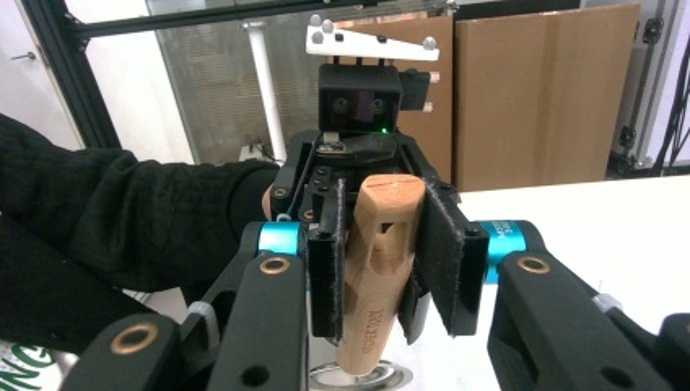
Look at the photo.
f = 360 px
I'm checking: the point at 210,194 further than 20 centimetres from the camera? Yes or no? yes
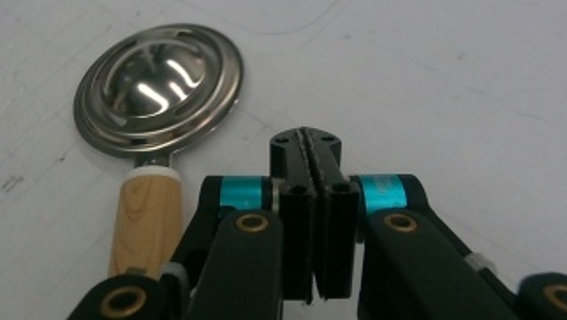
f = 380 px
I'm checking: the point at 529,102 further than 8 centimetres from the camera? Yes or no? yes
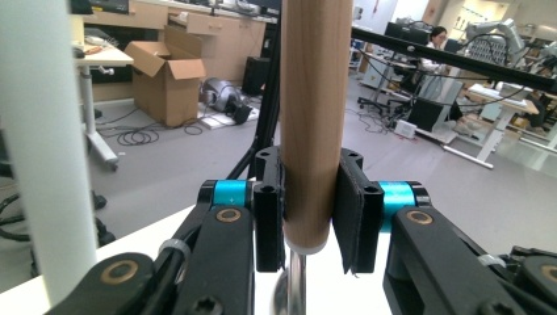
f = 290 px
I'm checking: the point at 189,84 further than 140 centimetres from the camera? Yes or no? yes
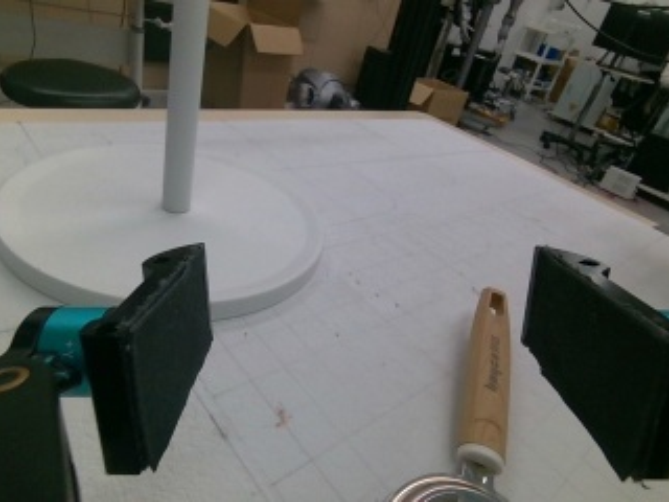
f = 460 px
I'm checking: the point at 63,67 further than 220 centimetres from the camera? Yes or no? no
